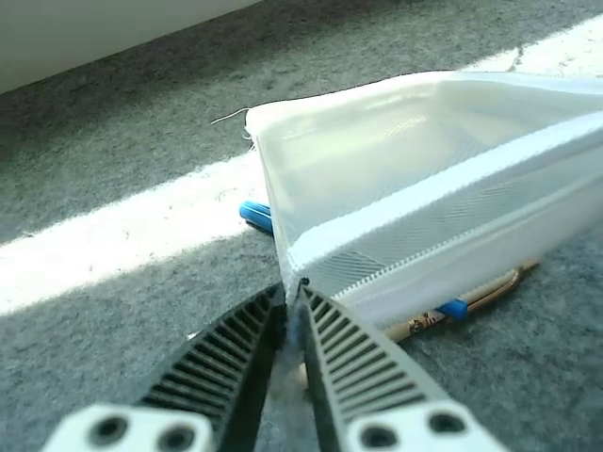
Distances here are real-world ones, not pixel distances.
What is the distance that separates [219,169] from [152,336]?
12.1 cm

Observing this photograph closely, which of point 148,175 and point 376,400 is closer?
point 376,400

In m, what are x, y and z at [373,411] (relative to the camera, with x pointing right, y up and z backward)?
(0.013, -0.035, -0.080)

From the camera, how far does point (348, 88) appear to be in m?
0.322

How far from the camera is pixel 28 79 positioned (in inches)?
15.97

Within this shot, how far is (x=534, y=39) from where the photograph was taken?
317 mm

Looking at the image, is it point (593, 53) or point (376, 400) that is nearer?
point (376, 400)

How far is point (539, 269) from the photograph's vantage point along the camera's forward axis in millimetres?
213

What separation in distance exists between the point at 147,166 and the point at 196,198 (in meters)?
0.056

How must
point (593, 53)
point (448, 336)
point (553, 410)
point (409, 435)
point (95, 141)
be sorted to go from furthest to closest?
point (95, 141)
point (593, 53)
point (448, 336)
point (553, 410)
point (409, 435)

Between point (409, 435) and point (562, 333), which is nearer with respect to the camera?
point (409, 435)

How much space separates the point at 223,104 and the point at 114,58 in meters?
0.149

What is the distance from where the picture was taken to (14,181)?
327 millimetres

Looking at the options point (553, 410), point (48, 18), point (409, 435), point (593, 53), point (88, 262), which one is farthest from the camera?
point (48, 18)

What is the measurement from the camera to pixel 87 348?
0.232 meters

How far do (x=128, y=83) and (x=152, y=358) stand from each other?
10.29 inches

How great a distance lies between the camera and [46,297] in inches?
10.14

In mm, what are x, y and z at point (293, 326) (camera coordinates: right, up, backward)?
(-2, -29, -124)

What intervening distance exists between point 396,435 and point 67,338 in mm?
224

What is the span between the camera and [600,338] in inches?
7.43

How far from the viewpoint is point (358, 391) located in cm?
8.6

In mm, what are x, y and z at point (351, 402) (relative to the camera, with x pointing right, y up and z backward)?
(10, -34, -82)

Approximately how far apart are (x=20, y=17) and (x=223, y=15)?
0.177 meters
